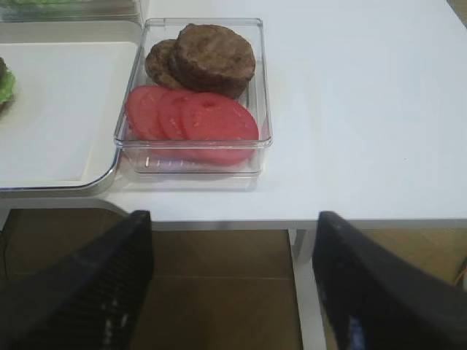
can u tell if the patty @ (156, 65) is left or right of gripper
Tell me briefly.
My answer: left.
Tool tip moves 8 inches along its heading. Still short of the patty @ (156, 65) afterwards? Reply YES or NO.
YES
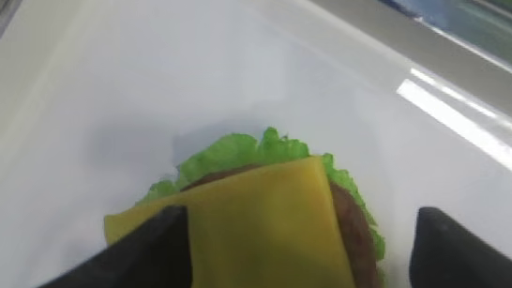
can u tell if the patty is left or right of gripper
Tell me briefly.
My answer: right.
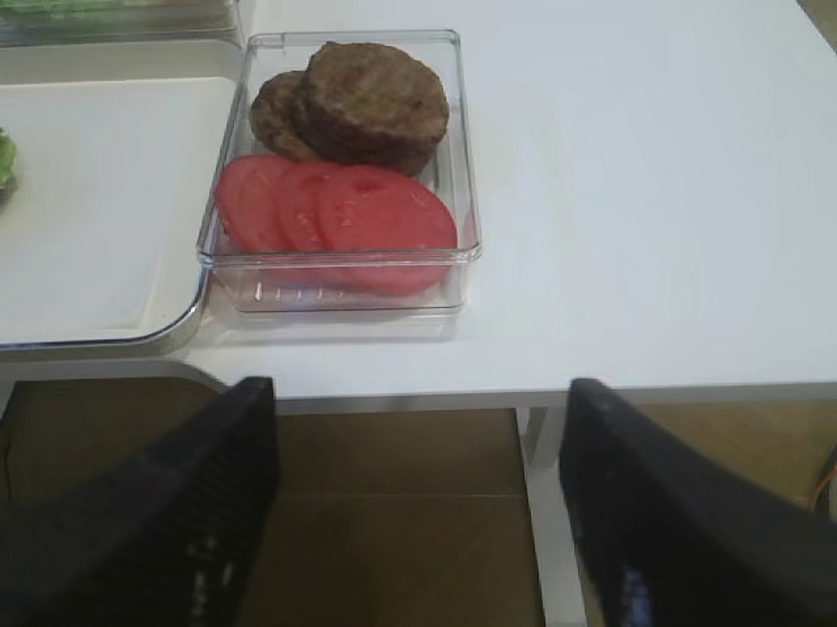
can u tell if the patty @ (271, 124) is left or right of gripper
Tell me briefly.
My answer: left.
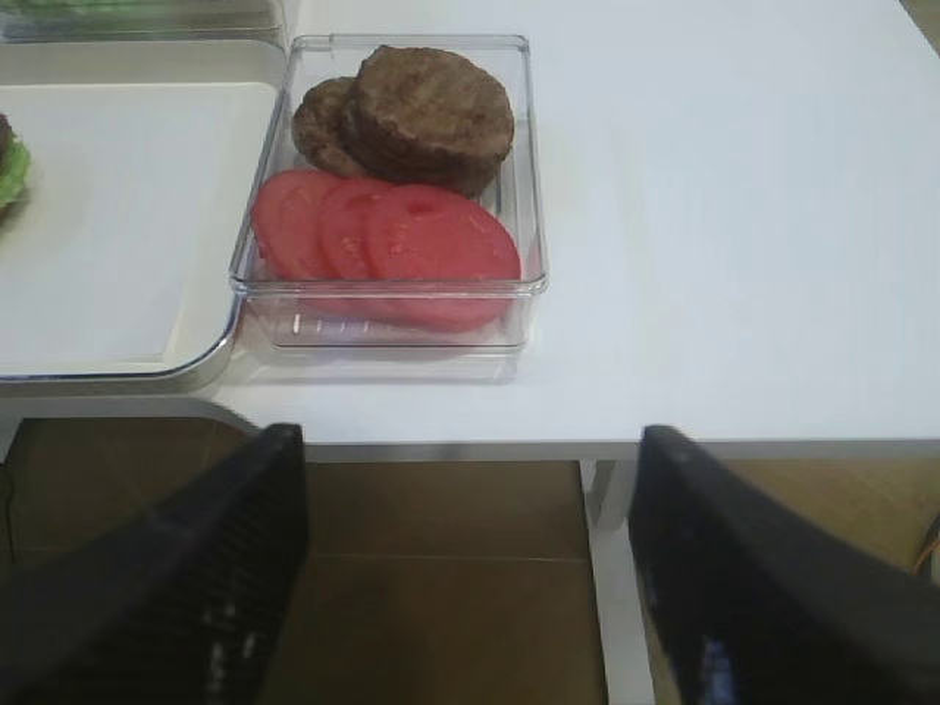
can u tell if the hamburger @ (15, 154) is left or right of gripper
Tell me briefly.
My answer: left.
